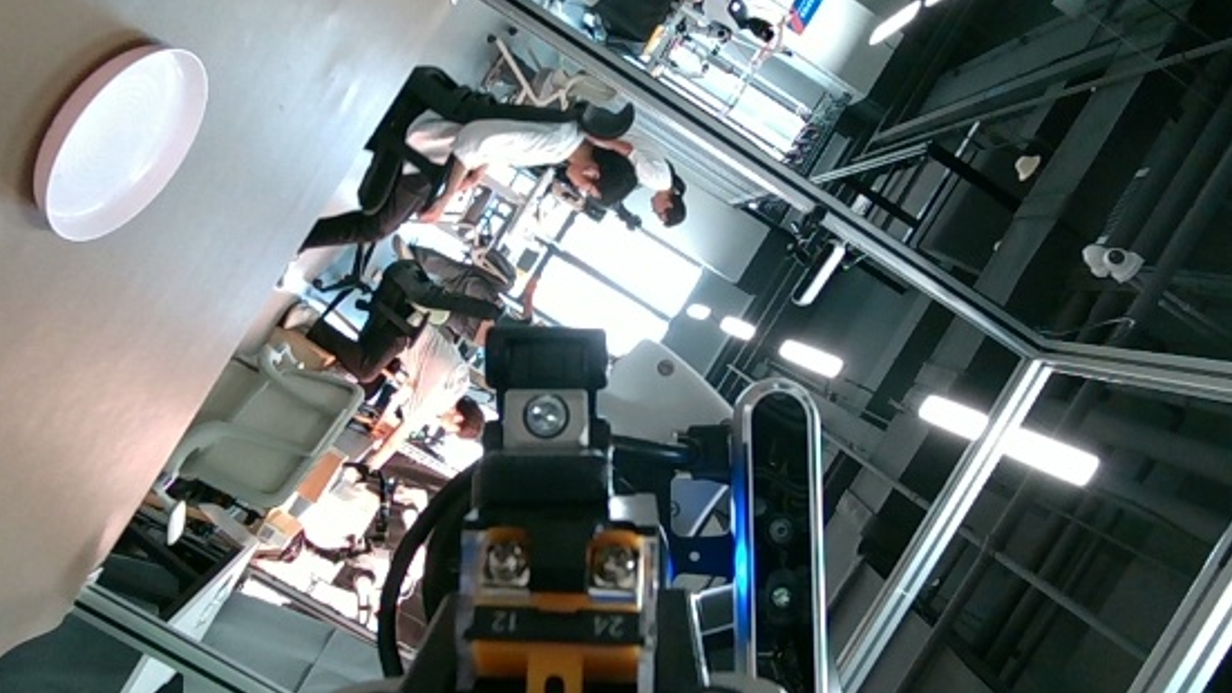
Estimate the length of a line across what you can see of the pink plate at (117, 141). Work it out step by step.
Real size ≈ 18.3 cm
Edges: (43, 215), (198, 61)
Size in pixels = √((198 − 43)² + (215 − 61)²) = 218 px
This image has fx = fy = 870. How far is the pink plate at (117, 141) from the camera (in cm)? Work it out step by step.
Depth = focal length × real size ÷ size in pixels = 870 × 18.3 ÷ 218 = 73.0 cm
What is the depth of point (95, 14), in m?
0.615
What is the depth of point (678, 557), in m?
0.342
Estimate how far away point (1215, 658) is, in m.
0.858
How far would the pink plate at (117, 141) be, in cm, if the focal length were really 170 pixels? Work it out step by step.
Depth = focal length × real size ÷ size in pixels = 170 × 18.3 ÷ 218 = 14.3 cm
